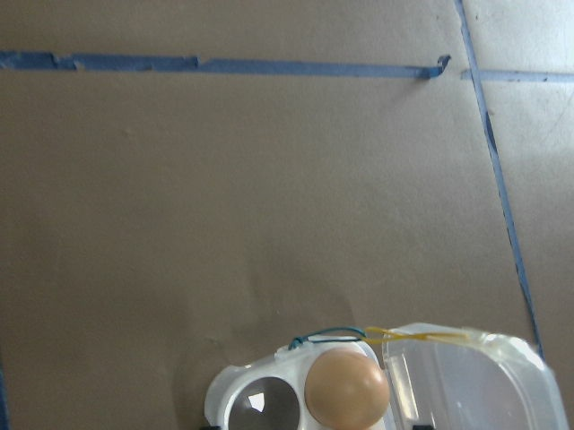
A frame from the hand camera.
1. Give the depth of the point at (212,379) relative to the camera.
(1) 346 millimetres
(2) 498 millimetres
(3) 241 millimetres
3
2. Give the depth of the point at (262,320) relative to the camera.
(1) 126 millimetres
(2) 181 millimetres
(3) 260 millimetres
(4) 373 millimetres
3
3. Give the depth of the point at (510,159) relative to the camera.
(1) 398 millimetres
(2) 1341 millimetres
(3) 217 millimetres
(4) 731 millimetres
1
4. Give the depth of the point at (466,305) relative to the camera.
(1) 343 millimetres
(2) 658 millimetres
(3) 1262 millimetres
1
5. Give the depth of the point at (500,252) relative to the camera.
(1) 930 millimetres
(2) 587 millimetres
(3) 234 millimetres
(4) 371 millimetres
4
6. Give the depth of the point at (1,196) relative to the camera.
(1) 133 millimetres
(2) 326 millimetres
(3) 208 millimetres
3
